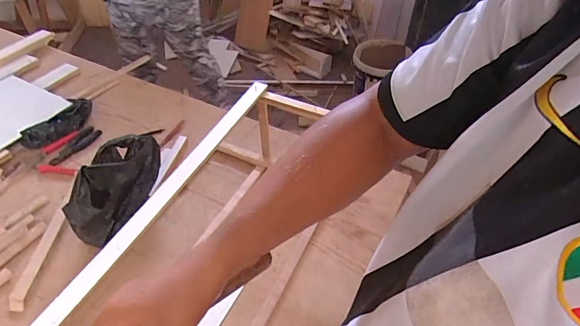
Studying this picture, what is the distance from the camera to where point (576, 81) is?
0.218m

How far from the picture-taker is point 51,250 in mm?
766

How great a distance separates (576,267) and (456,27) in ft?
0.654

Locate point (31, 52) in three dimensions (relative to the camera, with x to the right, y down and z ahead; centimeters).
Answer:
(-87.9, -37.6, 129.6)

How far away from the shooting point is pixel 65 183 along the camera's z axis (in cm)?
91.3

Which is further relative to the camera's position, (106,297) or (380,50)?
(380,50)

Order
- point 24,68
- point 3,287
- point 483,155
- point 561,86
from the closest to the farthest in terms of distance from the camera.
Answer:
point 561,86, point 483,155, point 3,287, point 24,68

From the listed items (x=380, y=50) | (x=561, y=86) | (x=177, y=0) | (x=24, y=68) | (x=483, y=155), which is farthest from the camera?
(x=380, y=50)

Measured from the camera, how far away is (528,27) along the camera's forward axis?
0.822ft

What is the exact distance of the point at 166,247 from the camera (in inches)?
31.08

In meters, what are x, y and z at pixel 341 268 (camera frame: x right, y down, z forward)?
(0.102, 0.208, 0.754)

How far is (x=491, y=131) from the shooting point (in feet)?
0.908

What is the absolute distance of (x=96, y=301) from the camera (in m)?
0.720

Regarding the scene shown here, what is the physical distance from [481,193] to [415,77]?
11.5cm

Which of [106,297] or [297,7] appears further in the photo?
[297,7]

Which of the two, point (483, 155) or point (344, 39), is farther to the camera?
point (344, 39)

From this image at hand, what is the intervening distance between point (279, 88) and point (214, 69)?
1.953 ft

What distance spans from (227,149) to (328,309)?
17.85 inches

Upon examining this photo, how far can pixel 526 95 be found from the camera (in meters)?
0.247

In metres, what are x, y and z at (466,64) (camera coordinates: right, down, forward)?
(0.134, -0.075, 0.288)

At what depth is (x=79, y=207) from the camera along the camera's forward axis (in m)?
0.738

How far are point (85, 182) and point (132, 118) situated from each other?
403 mm

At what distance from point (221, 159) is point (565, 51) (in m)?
0.796
